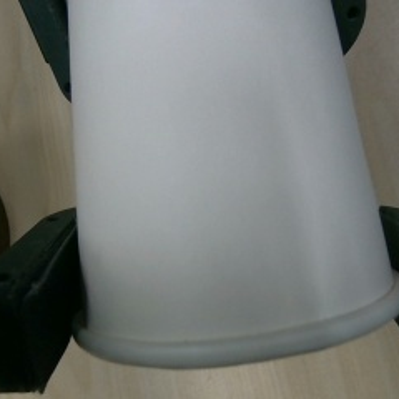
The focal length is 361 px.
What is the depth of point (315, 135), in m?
0.069
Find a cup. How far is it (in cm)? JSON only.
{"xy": [227, 192], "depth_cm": 6.4}
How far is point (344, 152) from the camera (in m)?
0.073
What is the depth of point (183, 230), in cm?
6.4
